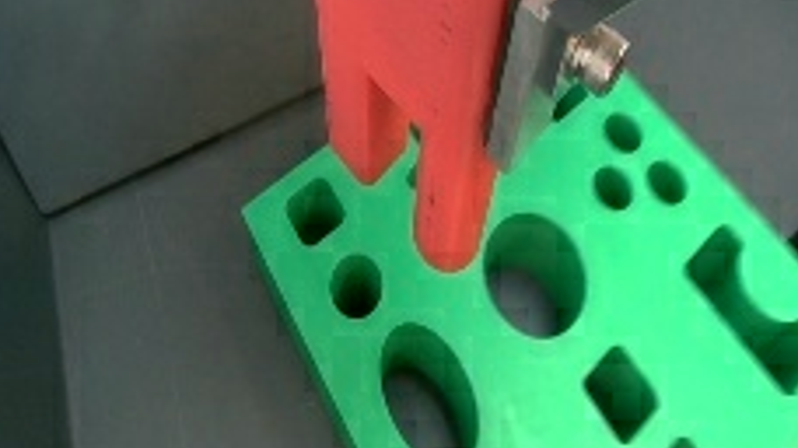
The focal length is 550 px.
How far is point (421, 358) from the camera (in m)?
0.291
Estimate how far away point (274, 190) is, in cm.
30.1
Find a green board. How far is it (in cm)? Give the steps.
Location: (635, 428)
Opposite edges: (352, 446), (778, 241)
Size in the image = sqrt((778 - 352)**2 + (446 - 241)**2) = 473 px
Real size ~ 23.7 cm
Depth = focal length * real size / size in the image = 550 * 23.7 / 473 = 27.6 cm
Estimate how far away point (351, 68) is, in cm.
16.6
